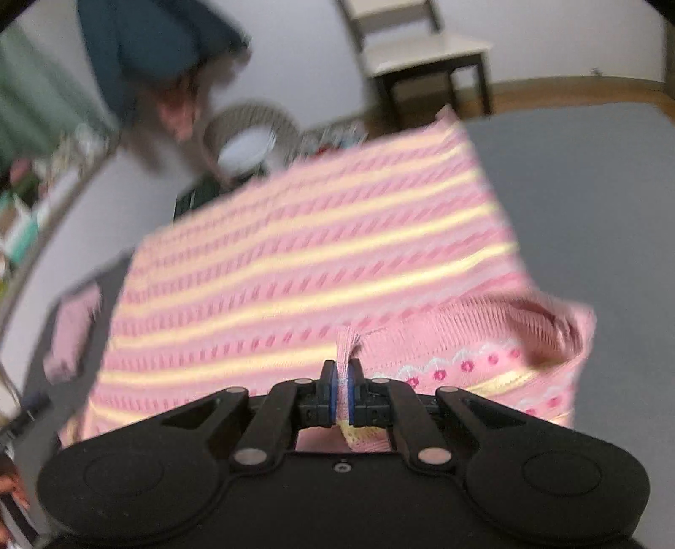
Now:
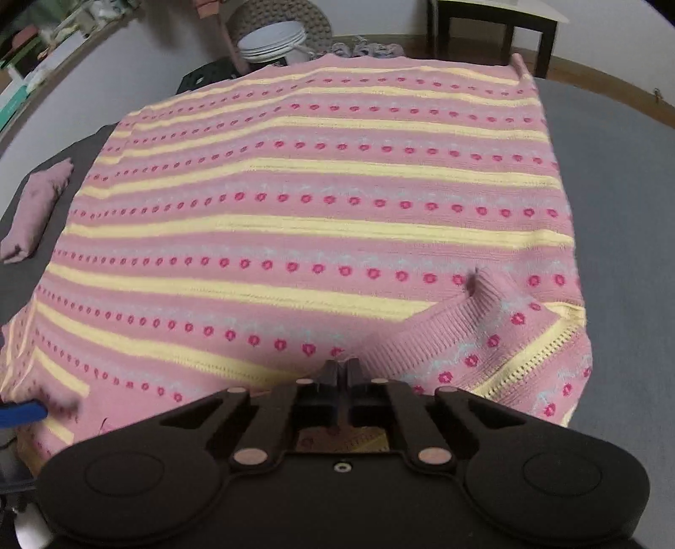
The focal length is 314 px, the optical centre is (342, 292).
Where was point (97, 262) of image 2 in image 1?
[146, 364]
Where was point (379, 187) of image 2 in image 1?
[356, 259]
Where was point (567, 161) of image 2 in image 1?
[499, 185]
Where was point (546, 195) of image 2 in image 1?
[481, 221]
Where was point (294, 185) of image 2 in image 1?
[294, 275]
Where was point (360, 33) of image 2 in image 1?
[324, 119]
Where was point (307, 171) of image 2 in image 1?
[301, 262]
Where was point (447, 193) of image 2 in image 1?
[406, 248]
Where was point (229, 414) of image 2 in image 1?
on the gripper
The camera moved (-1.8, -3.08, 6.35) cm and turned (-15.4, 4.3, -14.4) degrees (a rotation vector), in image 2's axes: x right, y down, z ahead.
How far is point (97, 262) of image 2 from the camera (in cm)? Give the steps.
Same point in image 1: (146, 364)
Lens distortion: too large to triangulate
Estimated depth ≈ 23.7 cm
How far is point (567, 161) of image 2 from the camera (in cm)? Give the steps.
Same point in image 1: (499, 185)
Lens distortion: too large to triangulate
Estimated depth ≈ 20.3 cm
